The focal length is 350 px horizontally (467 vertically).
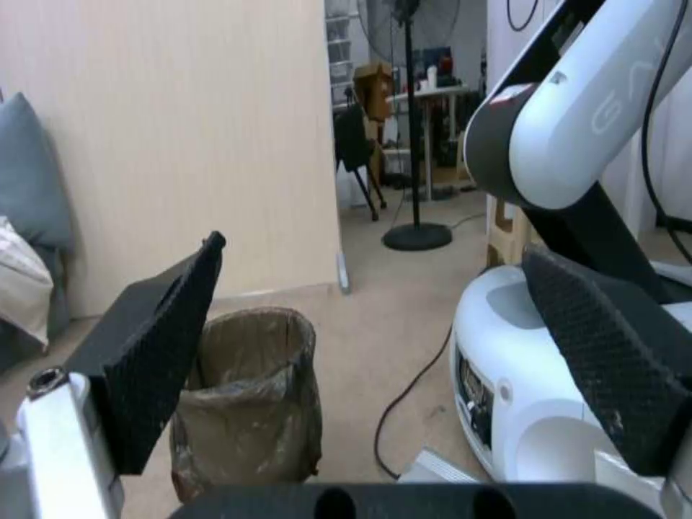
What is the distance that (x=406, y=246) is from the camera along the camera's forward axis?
1978 mm

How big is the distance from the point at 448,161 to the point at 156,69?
152.96 inches

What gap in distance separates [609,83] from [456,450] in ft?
1.809

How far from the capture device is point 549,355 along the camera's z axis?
525 mm

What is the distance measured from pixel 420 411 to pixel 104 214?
1472 millimetres

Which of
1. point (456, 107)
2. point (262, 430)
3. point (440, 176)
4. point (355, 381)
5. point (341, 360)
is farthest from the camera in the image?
point (456, 107)

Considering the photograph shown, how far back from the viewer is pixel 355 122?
8.120 ft

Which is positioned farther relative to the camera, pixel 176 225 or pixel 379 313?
pixel 176 225

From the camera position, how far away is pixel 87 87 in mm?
1432

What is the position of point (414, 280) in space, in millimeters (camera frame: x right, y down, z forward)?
(303, 60, 1597)

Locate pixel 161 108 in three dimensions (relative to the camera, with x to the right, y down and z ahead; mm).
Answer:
(-782, -487, 1468)

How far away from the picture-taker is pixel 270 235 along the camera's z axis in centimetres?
159.1

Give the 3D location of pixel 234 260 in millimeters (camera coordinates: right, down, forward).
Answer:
(-513, -6, 1597)

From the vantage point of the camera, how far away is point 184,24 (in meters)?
1.423

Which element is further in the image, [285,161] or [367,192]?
[367,192]

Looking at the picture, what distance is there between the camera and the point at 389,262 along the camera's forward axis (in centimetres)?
183.2

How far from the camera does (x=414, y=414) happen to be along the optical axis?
32.97 inches

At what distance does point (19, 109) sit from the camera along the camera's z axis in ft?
4.387

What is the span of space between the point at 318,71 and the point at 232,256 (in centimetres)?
72.0

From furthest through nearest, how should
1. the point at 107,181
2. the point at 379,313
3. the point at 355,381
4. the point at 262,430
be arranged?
the point at 107,181 > the point at 379,313 > the point at 355,381 > the point at 262,430

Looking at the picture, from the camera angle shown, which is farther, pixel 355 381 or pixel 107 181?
pixel 107 181

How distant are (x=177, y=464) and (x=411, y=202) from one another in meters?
2.818

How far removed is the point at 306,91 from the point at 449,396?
110.5cm
